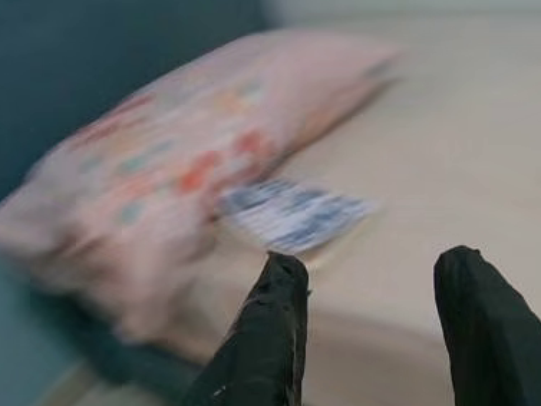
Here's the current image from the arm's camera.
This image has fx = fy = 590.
### distance the point at (x=81, y=240) and the point at (x=524, y=126)
Use centimeters. A rough figure will do.
Around 59 centimeters.

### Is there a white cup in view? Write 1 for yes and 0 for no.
0

### More than 200 centimeters between the camera and the packet? Write 1 for yes and 0 for no.
0

### how much further is the point at (x=370, y=92) than the point at (x=96, y=184) from the cam
Use centimeters. A rough figure will do.
Around 14 centimeters.

